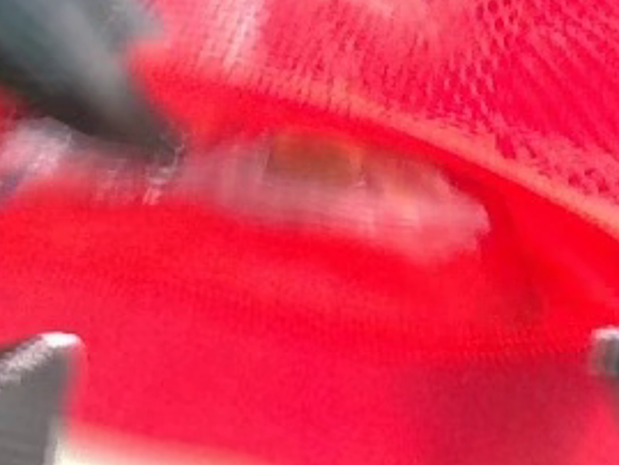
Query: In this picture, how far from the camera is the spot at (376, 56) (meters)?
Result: The z-distance from the camera to the spot at (376, 56) is 0.205 meters.
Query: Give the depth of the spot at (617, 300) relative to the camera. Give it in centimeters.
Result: The range from the camera to the spot at (617, 300) is 16.9 centimeters.
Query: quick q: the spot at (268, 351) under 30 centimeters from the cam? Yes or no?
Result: yes
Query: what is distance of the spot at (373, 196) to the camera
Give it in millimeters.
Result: The range from the camera to the spot at (373, 196) is 186 millimeters.
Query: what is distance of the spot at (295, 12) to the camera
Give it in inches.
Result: In this image, the depth of the spot at (295, 12) is roughly 8.3 inches.
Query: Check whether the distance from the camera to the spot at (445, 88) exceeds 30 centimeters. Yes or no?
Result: no
